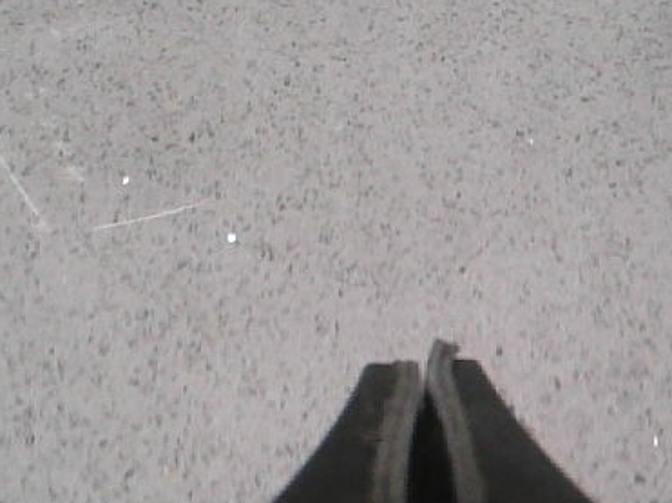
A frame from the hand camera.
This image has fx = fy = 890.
camera to the spot at (x=8, y=294) longer than camera to the spot at (x=638, y=440)?
A: No
B: Yes
Answer: B
If you measured straight from the spot at (x=8, y=294) to the spot at (x=638, y=440) with a ruler, what would you get?
A: 0.14 m
B: 0.20 m
Answer: B
Is it the spot at (x=366, y=73) or the spot at (x=502, y=377) that's closer to the camera?
A: the spot at (x=502, y=377)
B: the spot at (x=366, y=73)
Answer: A
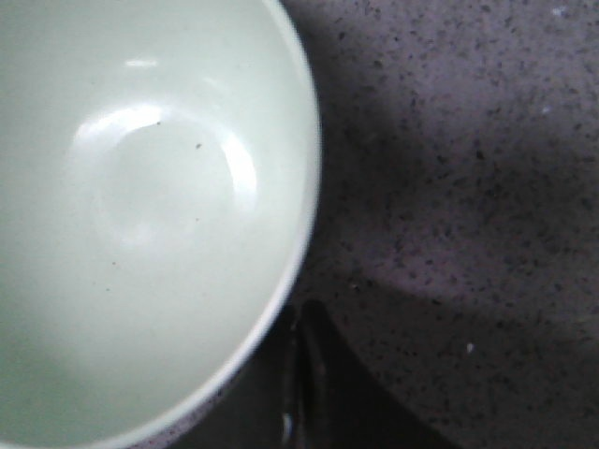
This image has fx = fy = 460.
If you measured straight from the spot at (x=519, y=329) to the spot at (x=535, y=222) with a ruler, what would you get?
A: 0.02 m
B: 0.05 m
C: 0.03 m
Answer: C
Is it the spot at (x=535, y=222) or the spot at (x=91, y=145) that's closer to the camera?
A: the spot at (x=91, y=145)
B: the spot at (x=535, y=222)
Answer: B
